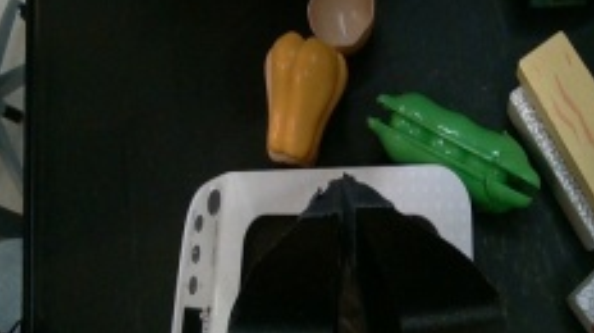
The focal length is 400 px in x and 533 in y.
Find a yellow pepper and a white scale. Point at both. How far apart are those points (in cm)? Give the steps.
Yellow pepper: at (305, 80), depth ≈ 23.1 cm
White scale: at (218, 219), depth ≈ 24.8 cm
Difference across the image ≈ 8.2 cm
Depth difference = 24.8 − 23.1 = 1.7 cm
Total distance = √(difference across the image² + depth difference²) = √(8.2² + 1.7²) = 8.4 cm
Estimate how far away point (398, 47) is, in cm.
25.4
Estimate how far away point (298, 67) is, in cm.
23.2
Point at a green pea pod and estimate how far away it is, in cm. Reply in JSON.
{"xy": [497, 172], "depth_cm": 20.4}
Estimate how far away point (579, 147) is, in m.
0.189
